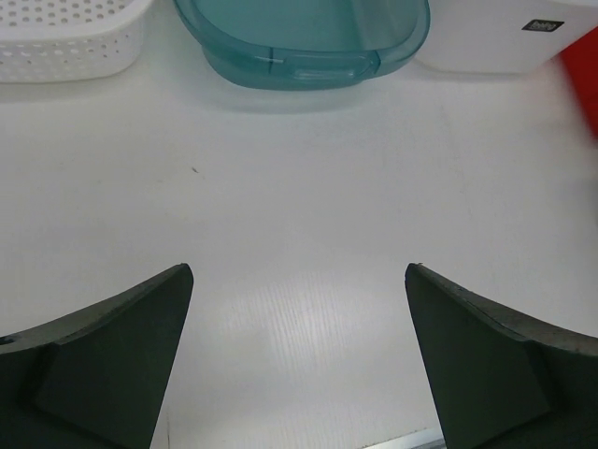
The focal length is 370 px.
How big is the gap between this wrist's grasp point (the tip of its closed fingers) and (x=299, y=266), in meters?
0.20

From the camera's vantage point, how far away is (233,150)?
1.204 ft

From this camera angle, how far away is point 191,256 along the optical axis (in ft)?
1.09

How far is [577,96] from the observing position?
1.653 feet

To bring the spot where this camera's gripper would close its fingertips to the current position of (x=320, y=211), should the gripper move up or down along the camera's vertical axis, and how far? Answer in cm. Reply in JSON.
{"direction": "up", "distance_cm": 4.1}

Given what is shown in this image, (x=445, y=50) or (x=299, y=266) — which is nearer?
(x=299, y=266)

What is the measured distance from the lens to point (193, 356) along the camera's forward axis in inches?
12.36

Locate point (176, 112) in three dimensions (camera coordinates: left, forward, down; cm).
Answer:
(11.0, 36.5, -12.3)

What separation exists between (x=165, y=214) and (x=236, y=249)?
2.81 inches

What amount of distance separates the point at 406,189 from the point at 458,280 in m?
0.11

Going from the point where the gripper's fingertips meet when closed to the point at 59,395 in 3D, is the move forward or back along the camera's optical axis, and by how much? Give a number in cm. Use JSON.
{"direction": "back", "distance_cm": 7.8}

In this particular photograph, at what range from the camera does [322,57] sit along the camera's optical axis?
31.7 centimetres

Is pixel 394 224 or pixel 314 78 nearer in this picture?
pixel 314 78

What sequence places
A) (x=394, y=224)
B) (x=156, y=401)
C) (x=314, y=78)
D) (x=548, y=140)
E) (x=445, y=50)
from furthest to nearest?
1. (x=548, y=140)
2. (x=445, y=50)
3. (x=394, y=224)
4. (x=314, y=78)
5. (x=156, y=401)

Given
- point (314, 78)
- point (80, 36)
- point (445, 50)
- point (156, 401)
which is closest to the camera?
point (156, 401)

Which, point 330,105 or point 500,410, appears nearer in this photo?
point 500,410

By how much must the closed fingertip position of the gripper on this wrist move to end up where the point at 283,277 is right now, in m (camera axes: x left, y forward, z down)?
(0.002, 0.196, 0.022)

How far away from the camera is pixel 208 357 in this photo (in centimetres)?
31.6

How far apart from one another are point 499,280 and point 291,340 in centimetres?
24.3

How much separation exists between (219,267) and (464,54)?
1.213 feet

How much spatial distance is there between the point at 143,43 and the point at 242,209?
0.605 feet

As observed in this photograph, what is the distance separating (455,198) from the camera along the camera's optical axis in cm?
41.1

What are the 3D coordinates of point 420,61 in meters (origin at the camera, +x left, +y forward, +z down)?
(-0.165, 0.440, -0.215)

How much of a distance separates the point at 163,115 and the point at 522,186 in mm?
424

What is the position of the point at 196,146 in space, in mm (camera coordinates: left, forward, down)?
(89, 360, -88)

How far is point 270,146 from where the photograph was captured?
0.38 meters

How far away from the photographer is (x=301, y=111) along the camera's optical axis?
396 millimetres
